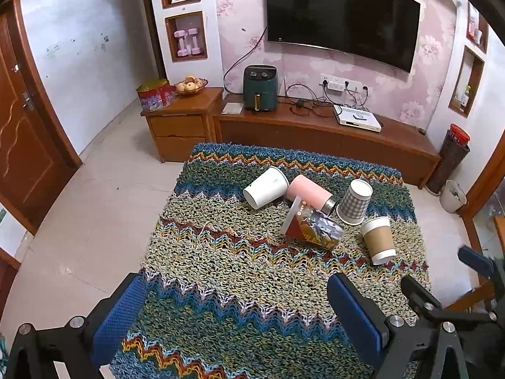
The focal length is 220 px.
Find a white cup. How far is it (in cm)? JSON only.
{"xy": [266, 187], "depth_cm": 45.9}
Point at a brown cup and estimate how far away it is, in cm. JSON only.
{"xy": [379, 240], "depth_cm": 36.0}
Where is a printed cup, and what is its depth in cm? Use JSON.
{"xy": [312, 228], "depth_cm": 38.3}
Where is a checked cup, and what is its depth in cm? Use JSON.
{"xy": [355, 202], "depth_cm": 41.0}
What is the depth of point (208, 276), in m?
0.407
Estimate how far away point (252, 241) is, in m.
0.435
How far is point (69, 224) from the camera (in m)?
1.347
